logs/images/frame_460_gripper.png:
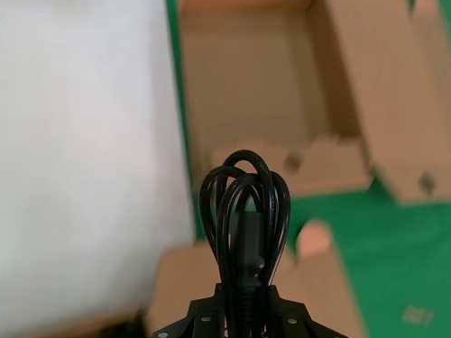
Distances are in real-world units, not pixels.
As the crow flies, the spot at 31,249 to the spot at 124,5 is 29.0 centimeters.
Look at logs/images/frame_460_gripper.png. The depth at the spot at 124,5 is 41.6 centimeters.
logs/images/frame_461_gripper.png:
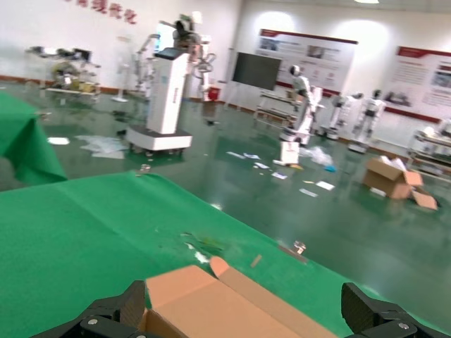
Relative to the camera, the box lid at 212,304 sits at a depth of 42.3 centimeters.
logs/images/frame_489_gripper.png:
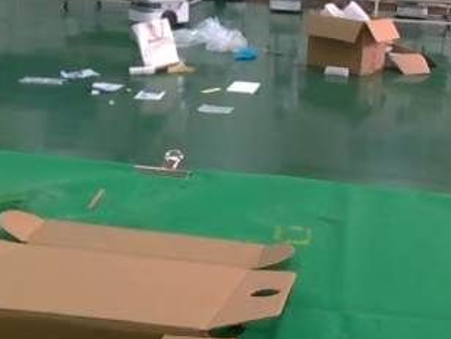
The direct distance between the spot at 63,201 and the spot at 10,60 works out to 383.7 centimeters.
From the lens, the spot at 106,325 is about 41.0 centimeters away.
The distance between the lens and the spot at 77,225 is 64.4 centimeters.
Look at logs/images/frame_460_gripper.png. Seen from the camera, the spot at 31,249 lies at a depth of 32.7 centimeters.
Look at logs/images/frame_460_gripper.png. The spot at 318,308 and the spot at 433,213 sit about 19.6 centimeters from each other.
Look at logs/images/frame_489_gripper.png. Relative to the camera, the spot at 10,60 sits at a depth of 423.2 centimeters.
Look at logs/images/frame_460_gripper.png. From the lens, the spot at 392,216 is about 43.2 centimeters away.
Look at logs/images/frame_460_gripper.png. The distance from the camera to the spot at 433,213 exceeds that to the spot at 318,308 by 5.8 centimeters.
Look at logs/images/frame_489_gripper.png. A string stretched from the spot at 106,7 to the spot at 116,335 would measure 593.1 centimeters.
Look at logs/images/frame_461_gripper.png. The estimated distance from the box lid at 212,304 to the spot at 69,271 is 23.7 centimeters.
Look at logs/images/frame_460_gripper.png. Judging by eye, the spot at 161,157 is 38.0 centimeters from the camera.
